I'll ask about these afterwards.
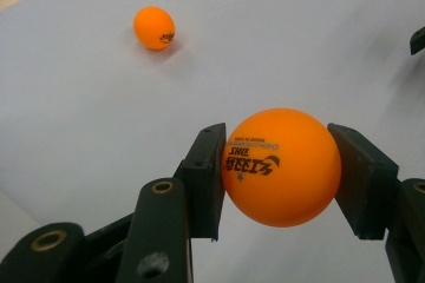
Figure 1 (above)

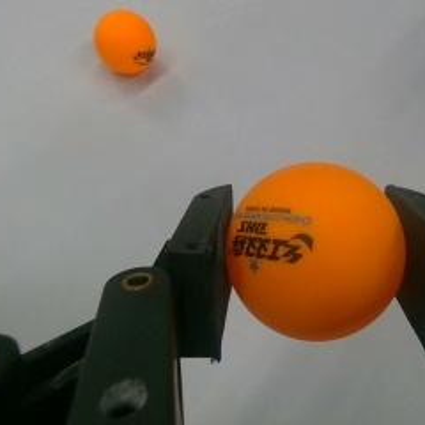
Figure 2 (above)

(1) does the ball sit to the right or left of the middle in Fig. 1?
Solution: right
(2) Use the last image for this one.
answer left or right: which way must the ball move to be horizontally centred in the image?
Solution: left
